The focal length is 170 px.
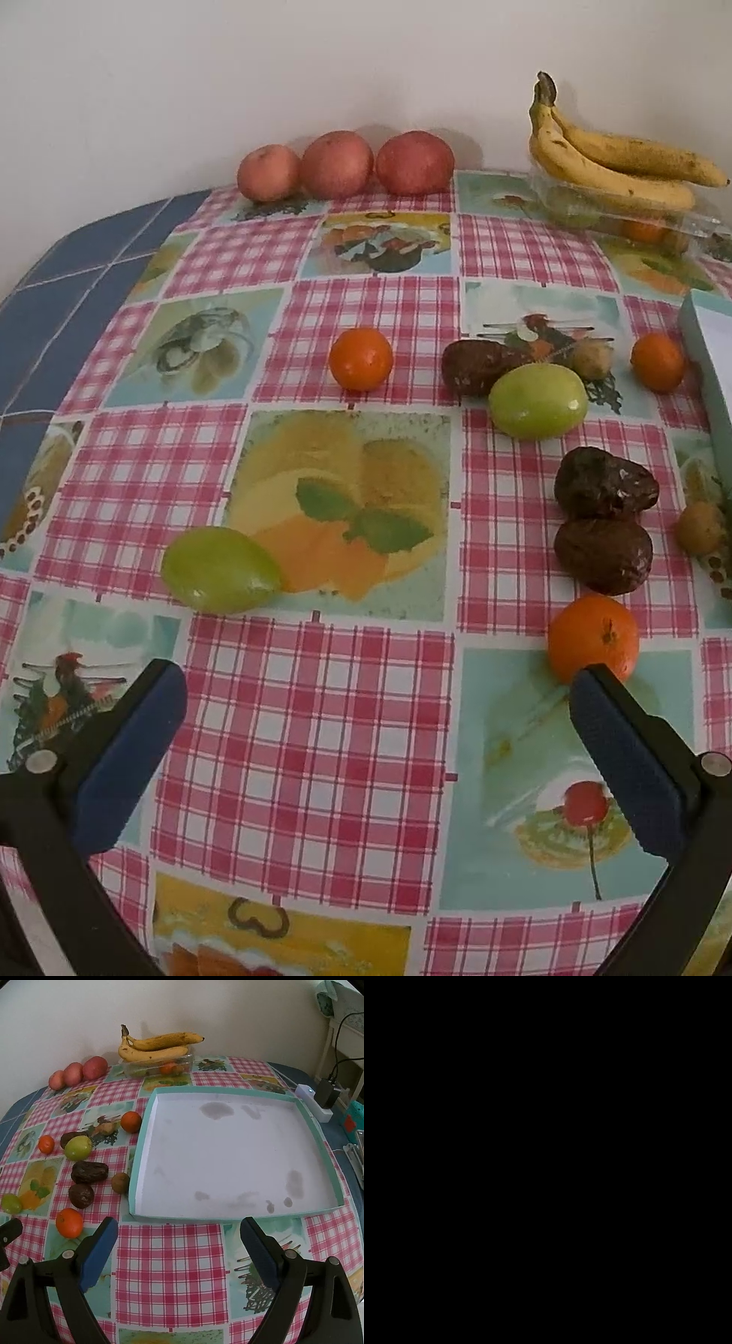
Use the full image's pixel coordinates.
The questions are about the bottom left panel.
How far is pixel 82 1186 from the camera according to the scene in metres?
0.19

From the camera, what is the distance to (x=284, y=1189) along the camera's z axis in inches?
8.12

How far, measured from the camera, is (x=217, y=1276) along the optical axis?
0.15 meters

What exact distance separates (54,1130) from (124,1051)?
9.61 inches

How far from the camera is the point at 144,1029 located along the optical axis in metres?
0.40

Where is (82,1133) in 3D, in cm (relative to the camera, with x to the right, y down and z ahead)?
(-17.6, -5.3, 26.7)

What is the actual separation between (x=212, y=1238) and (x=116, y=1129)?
0.24 meters

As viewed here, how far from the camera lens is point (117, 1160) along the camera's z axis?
0.25 m

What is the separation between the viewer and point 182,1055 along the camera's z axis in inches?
13.60

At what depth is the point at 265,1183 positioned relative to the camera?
0.21 m

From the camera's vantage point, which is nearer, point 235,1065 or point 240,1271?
point 240,1271

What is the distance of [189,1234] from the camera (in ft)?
0.60

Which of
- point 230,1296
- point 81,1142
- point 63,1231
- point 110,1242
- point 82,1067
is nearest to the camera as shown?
point 110,1242

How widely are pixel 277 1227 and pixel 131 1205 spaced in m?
0.18

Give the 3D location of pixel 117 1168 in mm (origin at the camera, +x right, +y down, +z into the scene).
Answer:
(-95, 8, 239)

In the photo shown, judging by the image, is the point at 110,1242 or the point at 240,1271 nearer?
the point at 110,1242

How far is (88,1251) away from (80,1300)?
0.03m

